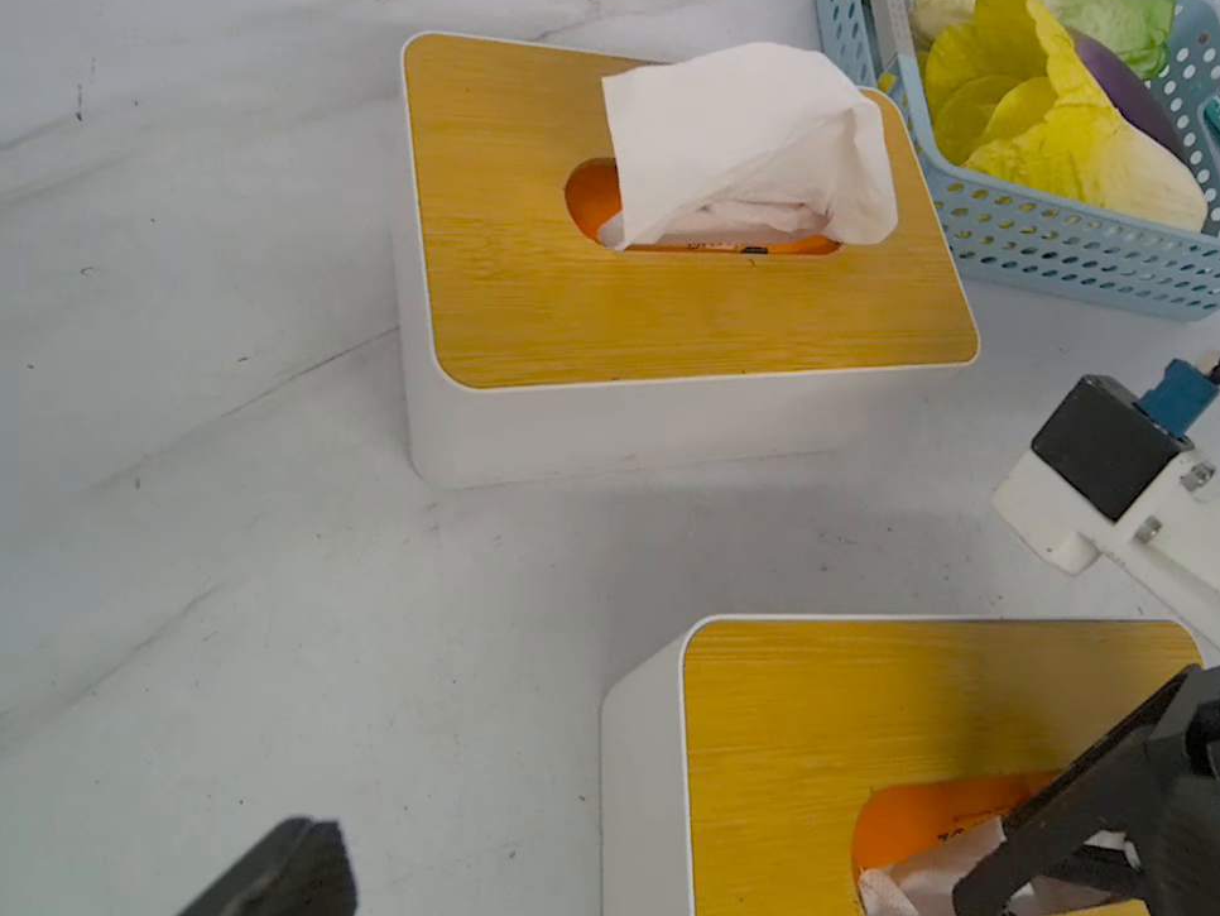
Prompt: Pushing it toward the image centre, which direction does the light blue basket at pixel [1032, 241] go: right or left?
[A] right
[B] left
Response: [B]

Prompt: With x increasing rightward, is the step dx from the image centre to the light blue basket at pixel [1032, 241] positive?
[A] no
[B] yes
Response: [B]

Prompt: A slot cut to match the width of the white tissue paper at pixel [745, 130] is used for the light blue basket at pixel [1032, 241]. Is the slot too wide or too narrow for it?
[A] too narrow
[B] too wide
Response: [A]

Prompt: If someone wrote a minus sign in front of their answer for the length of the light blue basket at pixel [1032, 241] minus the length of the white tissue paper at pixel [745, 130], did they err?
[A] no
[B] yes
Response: [B]

